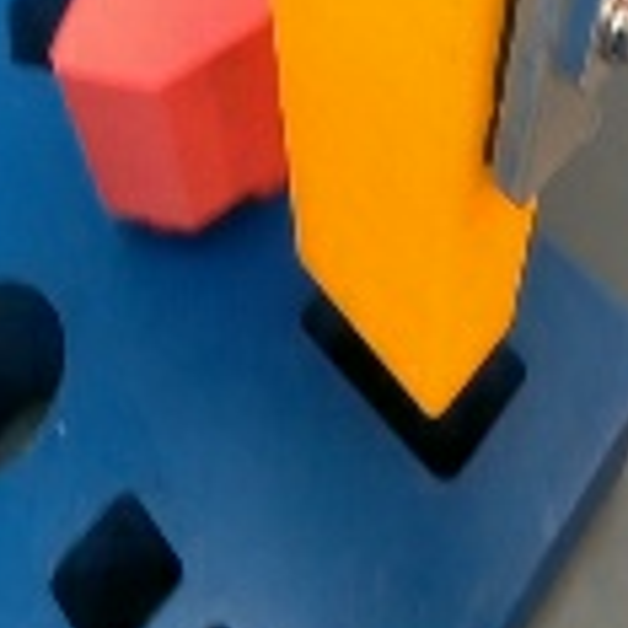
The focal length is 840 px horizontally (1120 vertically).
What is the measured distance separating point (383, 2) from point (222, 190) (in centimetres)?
9.8

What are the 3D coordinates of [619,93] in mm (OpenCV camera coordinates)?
(112, -60, 297)

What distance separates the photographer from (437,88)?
0.12 m

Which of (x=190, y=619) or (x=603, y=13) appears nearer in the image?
(x=603, y=13)

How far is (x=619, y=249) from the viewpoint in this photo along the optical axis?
0.890ft

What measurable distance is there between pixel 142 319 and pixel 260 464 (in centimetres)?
4.4

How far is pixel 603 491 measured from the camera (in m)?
0.22

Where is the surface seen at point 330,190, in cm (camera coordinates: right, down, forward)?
(0.3, -1.8, 16.2)

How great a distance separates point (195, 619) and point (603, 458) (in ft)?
0.31

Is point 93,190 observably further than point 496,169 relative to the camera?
Yes

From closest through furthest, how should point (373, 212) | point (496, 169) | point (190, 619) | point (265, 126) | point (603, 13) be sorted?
1. point (603, 13)
2. point (496, 169)
3. point (373, 212)
4. point (190, 619)
5. point (265, 126)

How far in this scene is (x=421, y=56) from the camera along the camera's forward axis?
4.68 inches

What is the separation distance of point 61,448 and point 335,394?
0.215 ft

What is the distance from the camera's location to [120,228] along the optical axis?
0.23 m

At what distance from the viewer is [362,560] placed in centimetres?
18.8

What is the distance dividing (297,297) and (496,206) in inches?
3.22

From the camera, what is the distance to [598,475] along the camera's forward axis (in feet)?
0.64

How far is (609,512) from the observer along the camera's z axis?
0.24 meters

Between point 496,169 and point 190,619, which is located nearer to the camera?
point 496,169

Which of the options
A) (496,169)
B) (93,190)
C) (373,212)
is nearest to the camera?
(496,169)

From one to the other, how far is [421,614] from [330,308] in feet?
0.23

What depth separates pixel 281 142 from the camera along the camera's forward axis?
8.41 inches

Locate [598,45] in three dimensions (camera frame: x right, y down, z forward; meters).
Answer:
(0.037, -0.026, 0.106)
